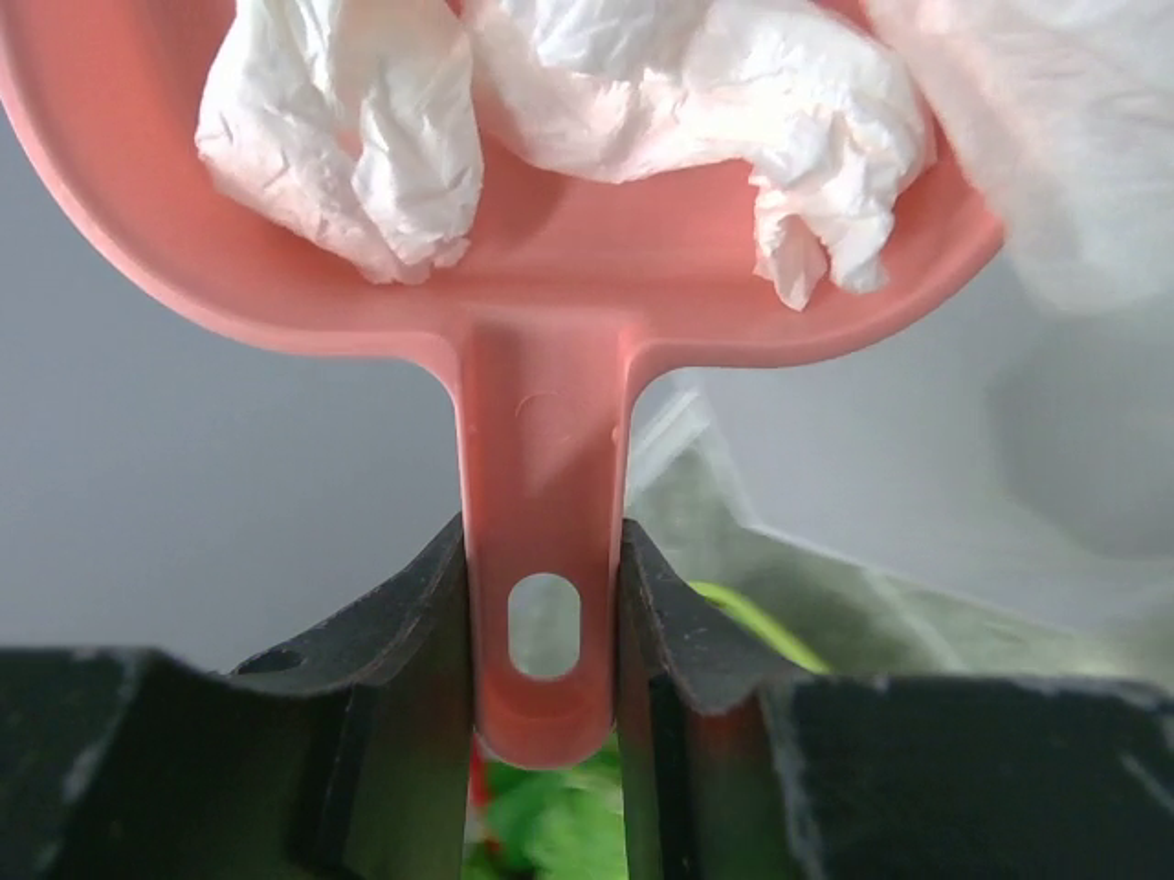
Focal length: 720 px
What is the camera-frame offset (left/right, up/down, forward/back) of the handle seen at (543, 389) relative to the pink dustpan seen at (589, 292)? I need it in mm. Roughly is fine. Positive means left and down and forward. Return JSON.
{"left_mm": 7, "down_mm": 16, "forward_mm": -5}
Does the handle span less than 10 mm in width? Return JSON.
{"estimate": false}
